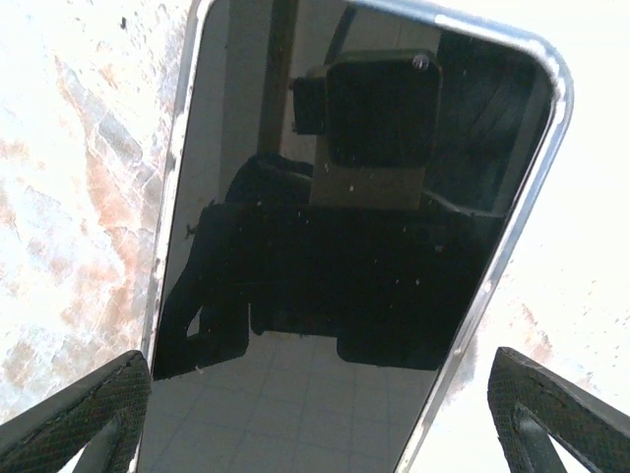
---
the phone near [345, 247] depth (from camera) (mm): 96
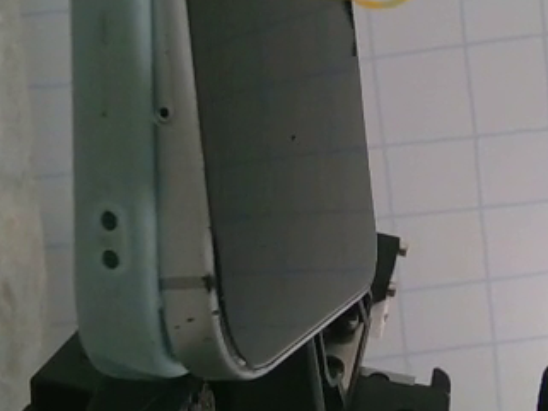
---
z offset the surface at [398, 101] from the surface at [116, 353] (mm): 511
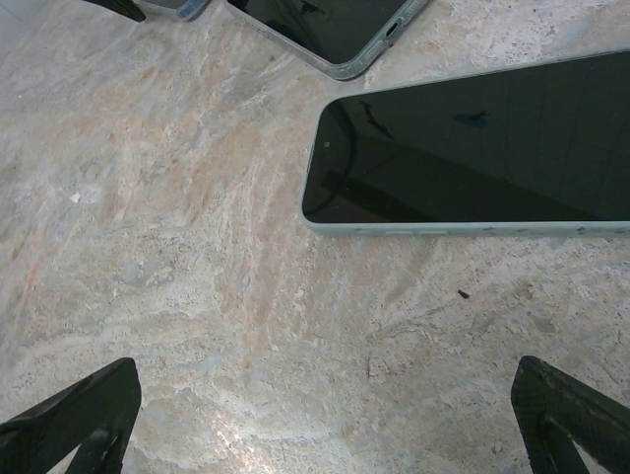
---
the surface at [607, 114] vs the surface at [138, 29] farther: surface at [138, 29]
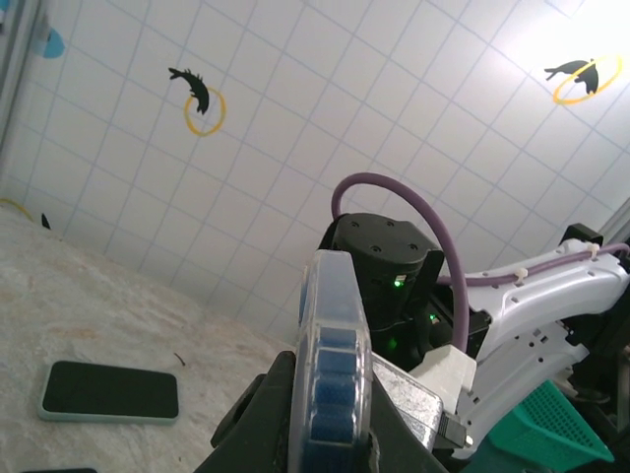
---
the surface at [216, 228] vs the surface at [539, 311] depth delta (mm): 382
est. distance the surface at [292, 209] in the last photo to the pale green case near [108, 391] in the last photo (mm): 404
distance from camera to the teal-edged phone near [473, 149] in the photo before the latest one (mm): 153
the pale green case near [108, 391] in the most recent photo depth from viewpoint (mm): 444
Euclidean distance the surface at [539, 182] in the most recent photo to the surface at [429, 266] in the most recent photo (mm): 581
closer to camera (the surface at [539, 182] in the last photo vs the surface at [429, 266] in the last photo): surface at [429, 266] in the last photo
